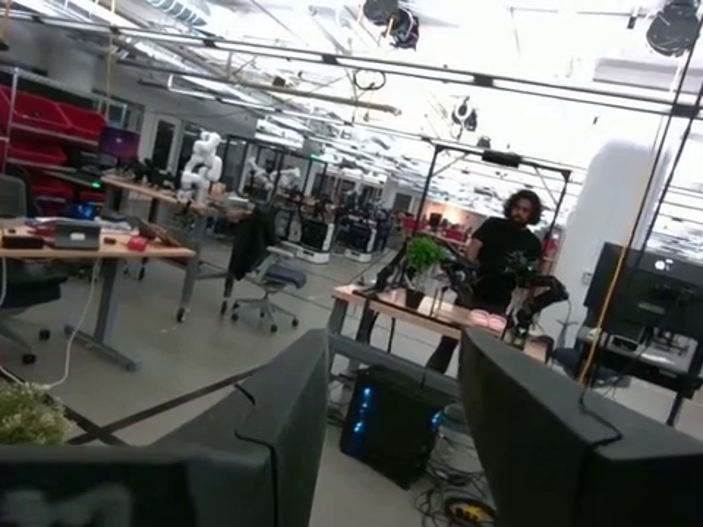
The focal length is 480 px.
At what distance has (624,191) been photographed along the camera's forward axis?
4327mm

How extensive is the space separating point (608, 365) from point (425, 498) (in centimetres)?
118.5

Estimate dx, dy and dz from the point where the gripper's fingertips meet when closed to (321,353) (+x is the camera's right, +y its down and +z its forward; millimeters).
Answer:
(-15, -2, -21)

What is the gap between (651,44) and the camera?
11.102ft

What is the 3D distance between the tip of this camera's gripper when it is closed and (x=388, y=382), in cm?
252.6

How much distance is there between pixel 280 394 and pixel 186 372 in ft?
10.616

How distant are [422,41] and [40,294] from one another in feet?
12.700

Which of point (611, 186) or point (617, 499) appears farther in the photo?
point (611, 186)

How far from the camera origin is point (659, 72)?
386.3 centimetres

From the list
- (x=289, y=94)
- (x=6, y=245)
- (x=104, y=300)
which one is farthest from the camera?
(x=289, y=94)

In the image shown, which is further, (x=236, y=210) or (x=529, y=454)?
(x=236, y=210)

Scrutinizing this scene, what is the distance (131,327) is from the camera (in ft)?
11.597

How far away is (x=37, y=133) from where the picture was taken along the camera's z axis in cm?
446.0

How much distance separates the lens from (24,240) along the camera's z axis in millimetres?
2143

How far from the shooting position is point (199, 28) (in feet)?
16.207

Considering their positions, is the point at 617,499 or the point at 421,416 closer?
the point at 617,499

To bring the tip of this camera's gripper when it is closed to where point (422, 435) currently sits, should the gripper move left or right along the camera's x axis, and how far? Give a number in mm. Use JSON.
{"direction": "right", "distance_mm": 358}

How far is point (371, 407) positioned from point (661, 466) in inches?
104.62

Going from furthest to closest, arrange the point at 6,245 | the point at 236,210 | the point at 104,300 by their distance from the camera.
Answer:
1. the point at 236,210
2. the point at 104,300
3. the point at 6,245

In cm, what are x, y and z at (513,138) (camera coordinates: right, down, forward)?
(170.6, -132.3, 501.6)

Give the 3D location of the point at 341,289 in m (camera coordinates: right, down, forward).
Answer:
(-0.058, 0.153, 2.842)

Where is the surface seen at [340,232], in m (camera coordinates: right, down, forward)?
(-0.135, -0.379, 5.709)

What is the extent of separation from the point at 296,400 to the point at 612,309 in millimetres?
2860

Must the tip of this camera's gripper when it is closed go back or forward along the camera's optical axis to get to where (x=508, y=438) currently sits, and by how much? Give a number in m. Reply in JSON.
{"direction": "back", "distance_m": 0.030}

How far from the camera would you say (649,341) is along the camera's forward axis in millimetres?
2455

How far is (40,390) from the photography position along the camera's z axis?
63.4cm

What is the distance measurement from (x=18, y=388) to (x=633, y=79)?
4.669 m
